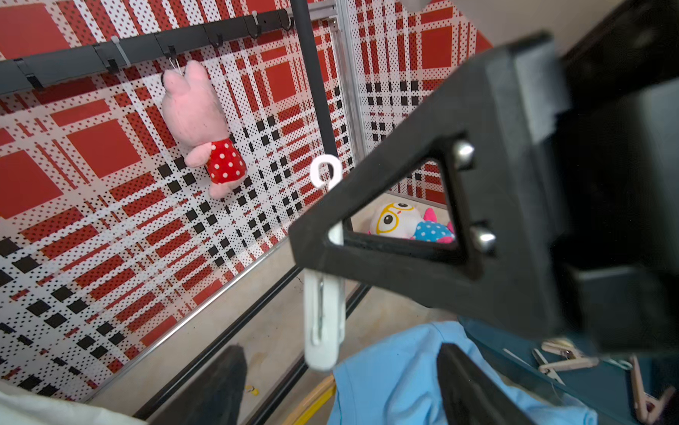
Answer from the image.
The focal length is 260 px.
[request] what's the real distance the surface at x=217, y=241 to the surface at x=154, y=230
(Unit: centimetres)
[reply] Approximately 13.3 centimetres
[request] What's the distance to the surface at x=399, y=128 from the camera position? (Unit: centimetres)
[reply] Approximately 7.3 centimetres
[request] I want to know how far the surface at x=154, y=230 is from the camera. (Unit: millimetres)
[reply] Approximately 507 millimetres
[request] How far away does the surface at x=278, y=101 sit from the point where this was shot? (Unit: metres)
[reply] Approximately 0.619 metres
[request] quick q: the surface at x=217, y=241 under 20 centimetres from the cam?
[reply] No
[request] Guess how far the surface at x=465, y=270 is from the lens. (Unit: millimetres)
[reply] Approximately 72 millimetres
